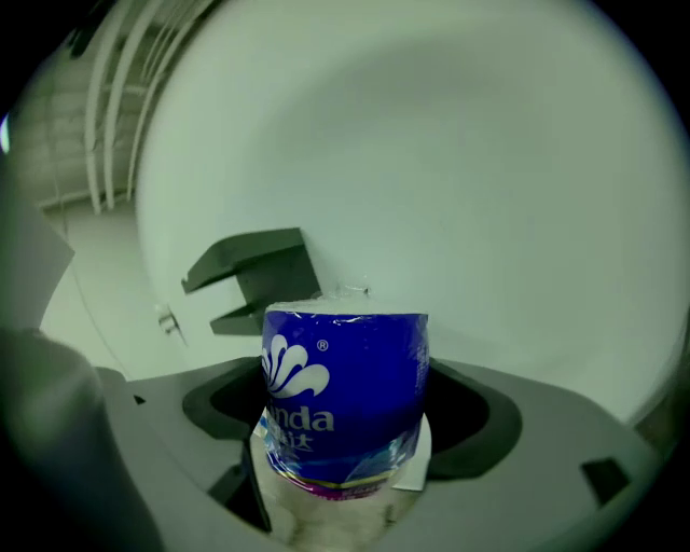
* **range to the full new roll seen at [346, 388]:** 0.059m
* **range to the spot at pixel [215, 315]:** 0.355m
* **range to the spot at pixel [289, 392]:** 0.062m
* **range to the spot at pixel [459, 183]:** 0.101m
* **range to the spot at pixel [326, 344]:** 0.061m
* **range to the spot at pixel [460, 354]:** 0.142m
